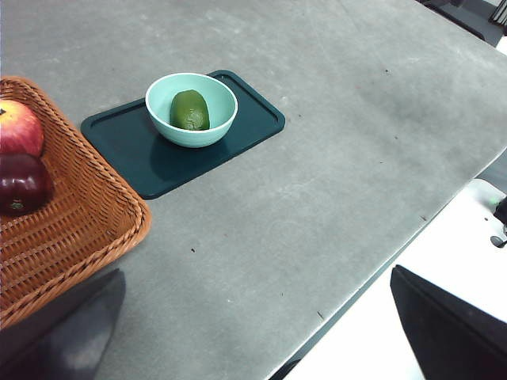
Q: Hand placement for shoving the red apple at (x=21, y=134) toward the gripper: left or right side of it, from the camera's view?
A: Left
Q: Would nudging the camera leftward bring the red apple closer to the middle of the view?
A: Yes
